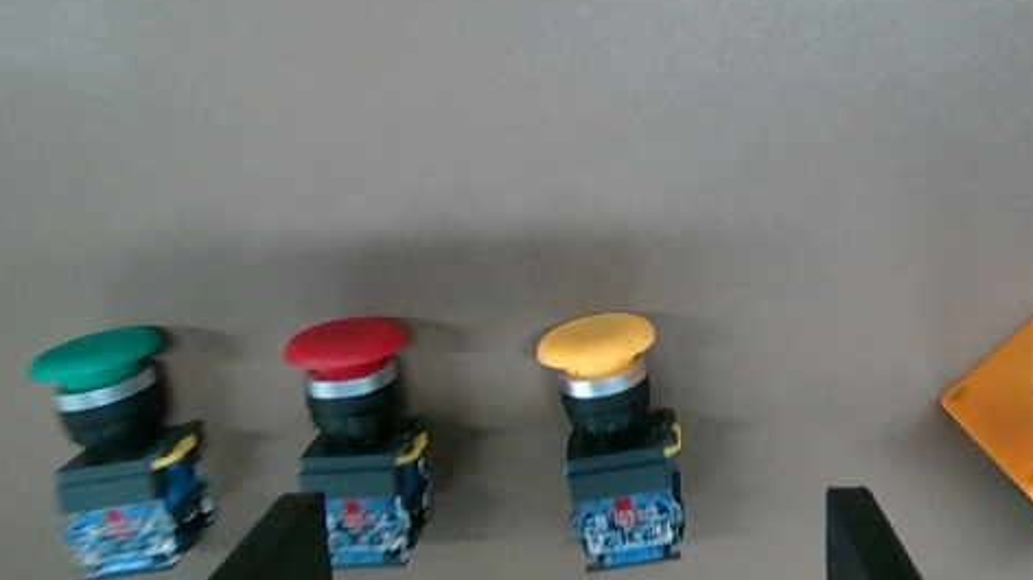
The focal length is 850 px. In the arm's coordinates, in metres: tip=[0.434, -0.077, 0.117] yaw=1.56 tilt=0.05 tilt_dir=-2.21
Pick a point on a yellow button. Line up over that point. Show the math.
Yellow button: at (611, 425)
Going straight down, the gripper lands at: (608, 362)
Offset right in the image ≈ 0.000 m
Offset up in the image ≈ -0.021 m
Image right, in the arm's axes = (cos(yaw), sin(yaw)) = (cos(1.56), sin(1.56)) = (0.011, 1.000)
Image up, in the arm's axes = (-sin(yaw), cos(yaw)) = (-1.000, 0.011)
Move = offset right × image right + offset up × image up = 0.000 × (0.011, 1.000) + (-0.021) × (-1.000, 0.011) = (0.021, 0.000) m
New position = tip + move = (0.434, -0.077) + (0.021, 0.000) = (0.455, -0.077) m
Distance to move = √(0.021² + 0.000²) = 0.021 m
Lined up before moving (within 0.02 m)? 0.021 ≥ 0.02, so no
